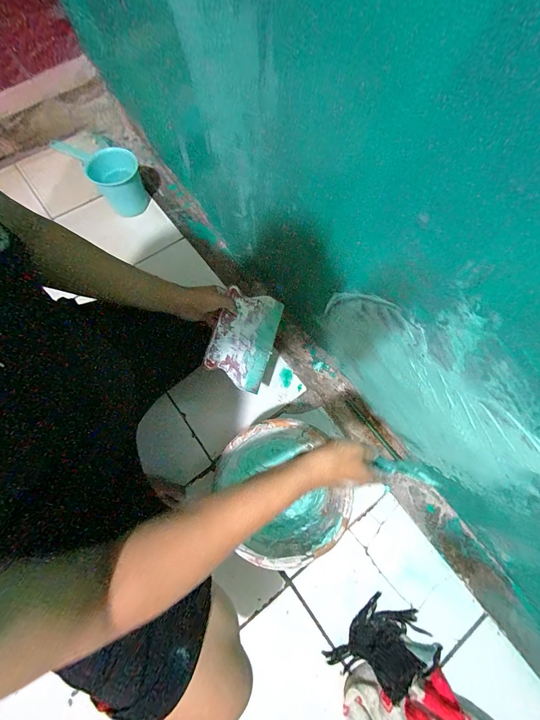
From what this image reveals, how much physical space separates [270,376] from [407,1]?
0.683 metres

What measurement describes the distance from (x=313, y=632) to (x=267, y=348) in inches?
23.68

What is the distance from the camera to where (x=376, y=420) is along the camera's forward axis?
2.487ft

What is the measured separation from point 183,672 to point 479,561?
0.653 m

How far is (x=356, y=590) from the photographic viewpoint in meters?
0.655

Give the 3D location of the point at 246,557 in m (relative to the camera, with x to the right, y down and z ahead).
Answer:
(-0.039, 0.336, 0.519)

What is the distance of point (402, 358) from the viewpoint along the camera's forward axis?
508 millimetres

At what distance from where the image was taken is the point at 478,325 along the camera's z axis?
343 millimetres

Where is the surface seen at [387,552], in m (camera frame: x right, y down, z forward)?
(0.262, 0.432, 0.684)

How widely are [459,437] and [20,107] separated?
1.635 metres

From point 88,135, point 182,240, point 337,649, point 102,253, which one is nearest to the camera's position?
point 102,253

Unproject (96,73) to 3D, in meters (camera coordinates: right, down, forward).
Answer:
(-0.605, -1.002, 1.065)

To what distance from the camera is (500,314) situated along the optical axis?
12.41 inches

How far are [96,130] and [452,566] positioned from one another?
1.725 meters

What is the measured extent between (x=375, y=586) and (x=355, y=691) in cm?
17.4

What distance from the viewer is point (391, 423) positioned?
2.328 ft

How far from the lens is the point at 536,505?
0.448 metres

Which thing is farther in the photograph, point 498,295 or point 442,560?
point 442,560

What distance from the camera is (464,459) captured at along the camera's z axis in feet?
1.771

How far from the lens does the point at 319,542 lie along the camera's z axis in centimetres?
53.9

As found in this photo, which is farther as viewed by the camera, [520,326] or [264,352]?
[264,352]

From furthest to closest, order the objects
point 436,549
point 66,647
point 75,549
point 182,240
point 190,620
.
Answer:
point 182,240
point 436,549
point 190,620
point 75,549
point 66,647

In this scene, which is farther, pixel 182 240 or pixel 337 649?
pixel 182 240
